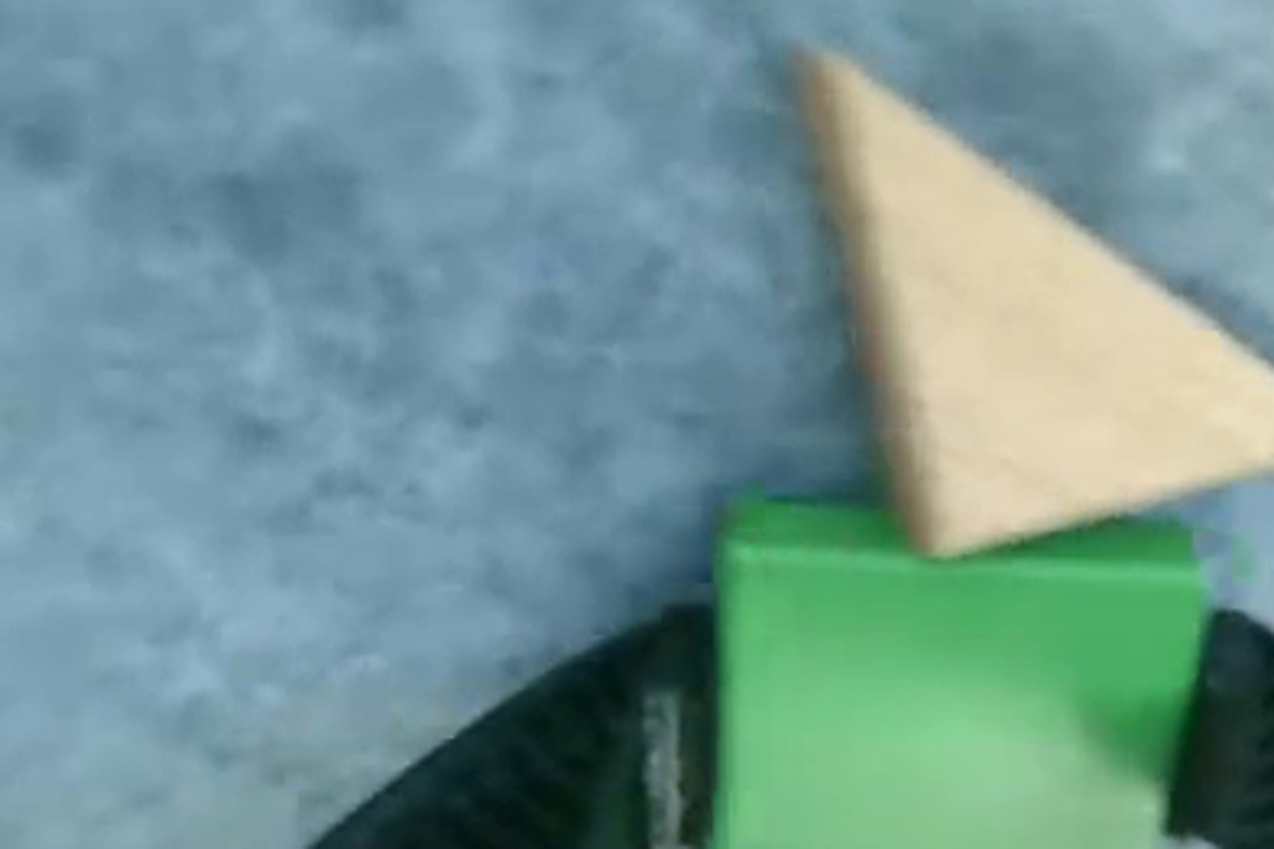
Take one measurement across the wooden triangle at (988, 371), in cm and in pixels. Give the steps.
Physical span ≈ 2.4 cm
Edge pixels: (892, 504), (1088, 234)
Span in the image = √((1088 − 892)² + (504 − 234)²) = 334 px
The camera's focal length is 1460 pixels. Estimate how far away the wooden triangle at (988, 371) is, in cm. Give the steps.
Distance from the camera = focal length × physical span ÷ span in the image = 1460 × 2.4 ÷ 334 = 10.5 cm
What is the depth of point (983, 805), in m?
0.107
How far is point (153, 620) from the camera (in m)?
0.112
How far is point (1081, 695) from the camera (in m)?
0.104
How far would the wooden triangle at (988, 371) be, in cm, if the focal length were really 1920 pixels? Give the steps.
Distance from the camera = focal length × physical span ÷ span in the image = 1920 × 2.4 ÷ 334 = 13.8 cm
